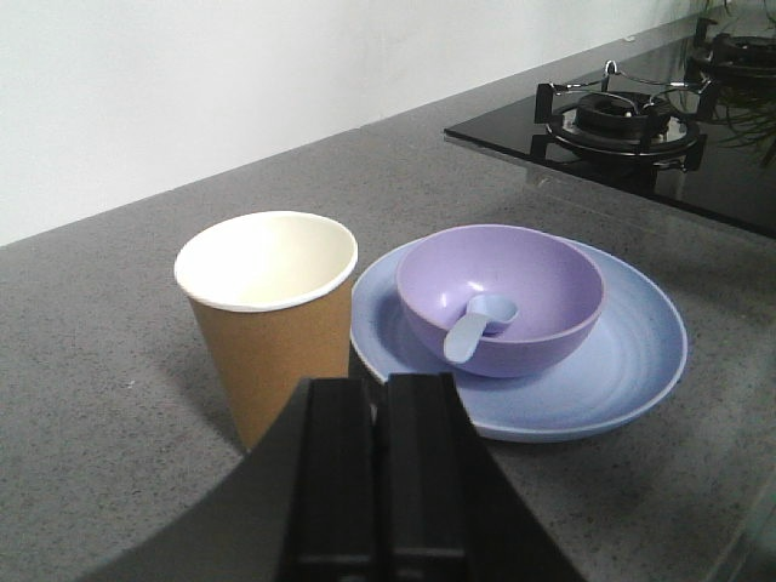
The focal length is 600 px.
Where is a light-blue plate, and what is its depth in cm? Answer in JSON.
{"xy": [631, 352], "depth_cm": 40.3}
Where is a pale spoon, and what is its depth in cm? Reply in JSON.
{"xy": [475, 325], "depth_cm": 33.2}
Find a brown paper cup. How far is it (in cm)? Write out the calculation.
Position in the image: (269, 320)
Endpoints: (207, 347), (351, 287)
Apparent span = sqrt((351 - 207)**2 + (347 - 287)**2) = 156 px
Actual span ~ 7.6 cm
Depth = focal length * actual span / apparent span = 600 * 7.6 / 156 = 29.2 cm
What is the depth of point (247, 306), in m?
0.265
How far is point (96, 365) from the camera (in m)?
0.430
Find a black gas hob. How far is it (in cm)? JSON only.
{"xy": [643, 135], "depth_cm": 66.2}
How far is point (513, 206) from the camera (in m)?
0.610
